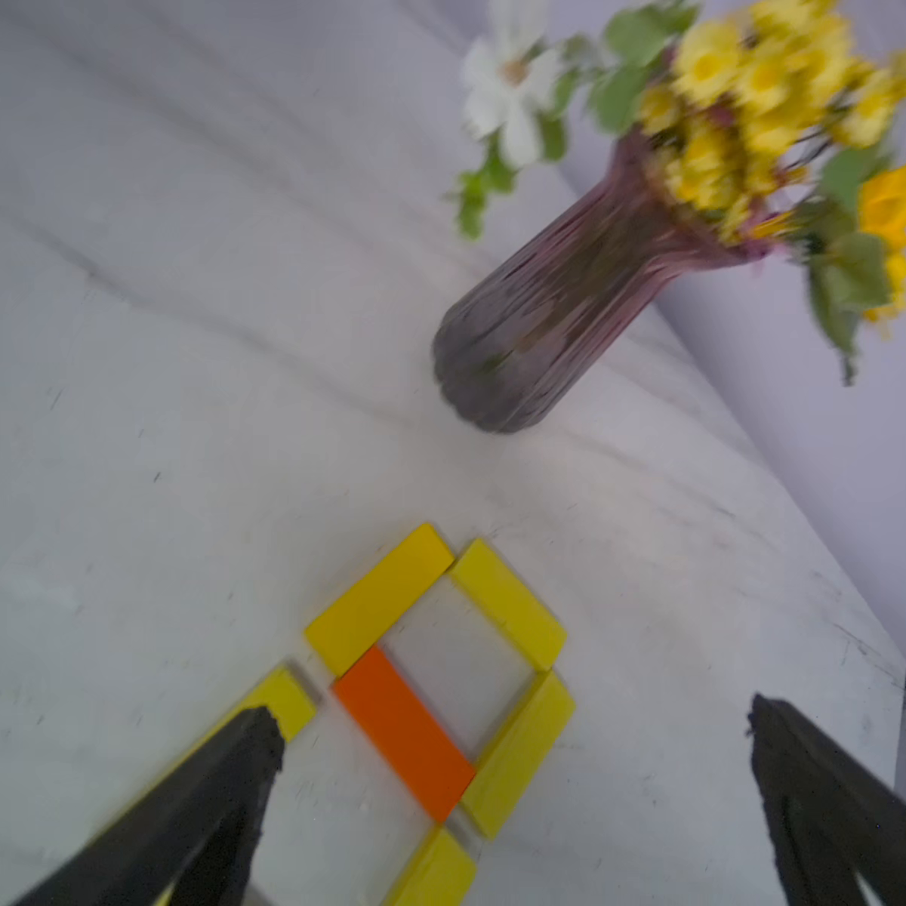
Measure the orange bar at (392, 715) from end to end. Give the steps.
Physical size ≈ 8.9 cm
Endpoints: (354, 666), (457, 799)
Size in pixels = √((457 − 354)² + (799 − 666)²) = 168 px
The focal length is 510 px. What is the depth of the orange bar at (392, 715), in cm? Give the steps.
Distance = focal length × physical size / size in pixels = 510 × 8.9 / 168 = 27.0 cm
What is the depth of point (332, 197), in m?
0.399
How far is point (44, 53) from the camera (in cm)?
31.6
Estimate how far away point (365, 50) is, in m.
0.477
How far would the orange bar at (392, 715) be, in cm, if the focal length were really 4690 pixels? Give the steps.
Distance = focal length × physical size / size in pixels = 4690 × 8.9 / 168 = 248.5 cm
